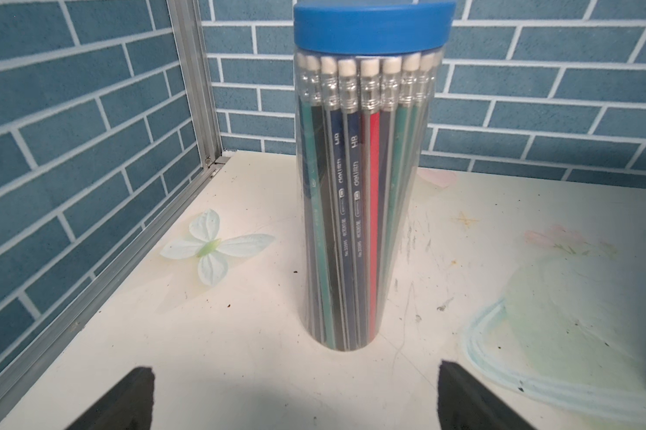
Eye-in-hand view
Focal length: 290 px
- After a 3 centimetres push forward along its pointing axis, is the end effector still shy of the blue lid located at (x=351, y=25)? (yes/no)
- yes
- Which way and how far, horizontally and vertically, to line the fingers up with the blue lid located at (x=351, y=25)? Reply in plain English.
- In the wrist camera view, aligning the jaws with the blue lid located at (x=351, y=25) takes a move of 2.0 centimetres right and 9.4 centimetres up.
